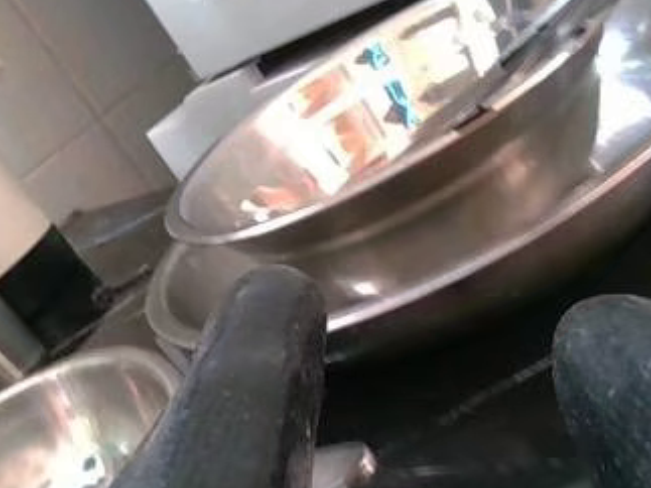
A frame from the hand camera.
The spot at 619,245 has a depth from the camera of 19.2 centimeters.
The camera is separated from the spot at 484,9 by 26.0 centimeters.
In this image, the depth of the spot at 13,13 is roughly 62.9 centimeters.
